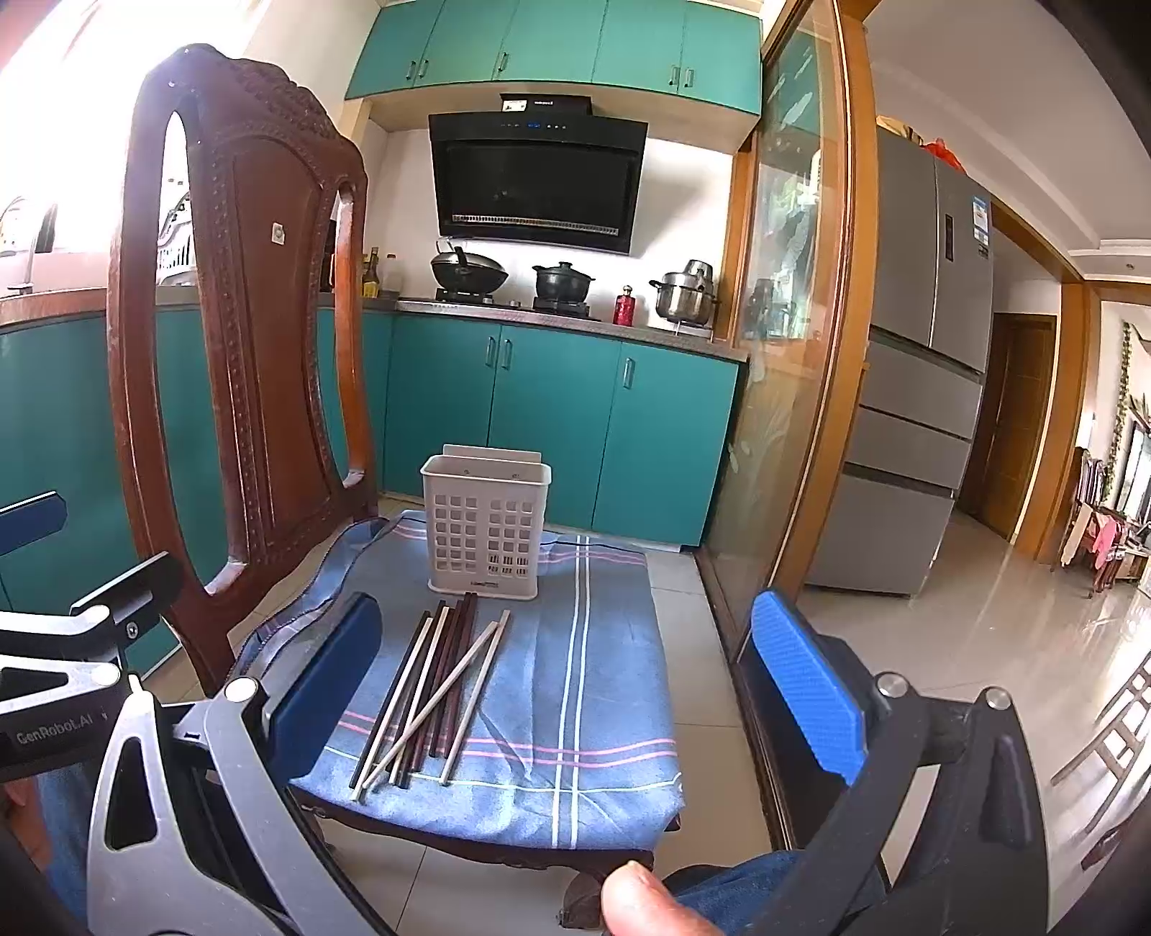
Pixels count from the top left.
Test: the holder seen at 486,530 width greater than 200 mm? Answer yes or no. No
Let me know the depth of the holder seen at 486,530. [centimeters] Roughly 50 cm
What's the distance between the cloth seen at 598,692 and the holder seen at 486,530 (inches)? Roughly 9 in
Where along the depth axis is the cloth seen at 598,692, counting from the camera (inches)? Roughly 15 in
